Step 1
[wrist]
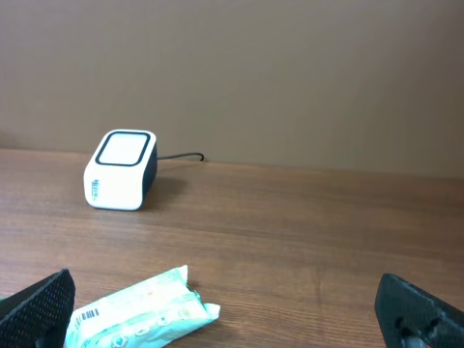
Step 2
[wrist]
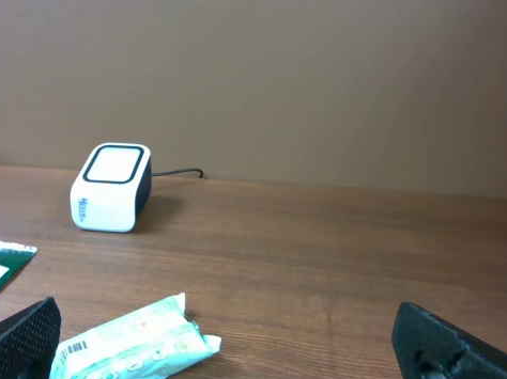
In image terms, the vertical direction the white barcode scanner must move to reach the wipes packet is down.
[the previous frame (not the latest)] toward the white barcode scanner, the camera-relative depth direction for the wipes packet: farther
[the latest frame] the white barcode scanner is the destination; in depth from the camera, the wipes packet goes farther
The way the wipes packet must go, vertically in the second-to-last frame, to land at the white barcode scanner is up.
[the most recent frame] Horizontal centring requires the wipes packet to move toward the right.
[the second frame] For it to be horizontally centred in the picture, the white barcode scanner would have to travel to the right.
